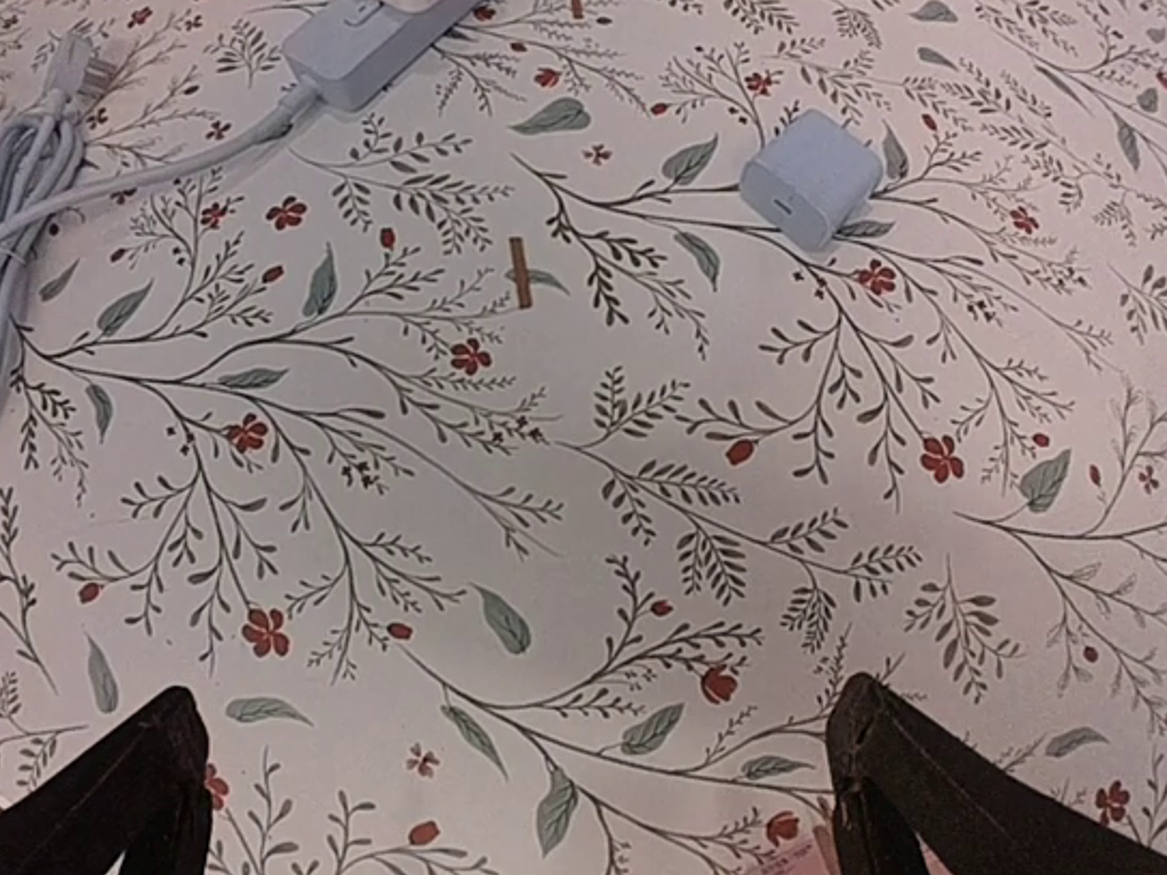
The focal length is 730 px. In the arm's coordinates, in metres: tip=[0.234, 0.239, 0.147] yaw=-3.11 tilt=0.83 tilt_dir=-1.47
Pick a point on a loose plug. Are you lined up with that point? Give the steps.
Loose plug: at (80, 61)
Going straight down, the gripper lands at: (552, 685)
Offset right in the image ≈ -0.231 m
Offset up in the image ≈ 0.284 m
Image right, in the arm's axes = (cos(yaw), sin(yaw)) = (cos(-3.11), sin(-3.11)) = (-1.000, -0.032)
Image up, in the arm's axes = (-sin(yaw), cos(yaw)) = (0.032, -1.000)
Move = offset right × image right + offset up × image up = -0.231 × (-1.000, -0.032) + 0.284 × (0.032, -1.000) = (0.240, -0.277) m
Target = tip + move = (0.234, 0.239) + (0.240, -0.277) = (0.474, -0.038) m
Length of the move = √(0.240² + (-0.277)²) = 0.367 m
Lined up (within 0.02 m)? 0.367 ≥ 0.02, so no
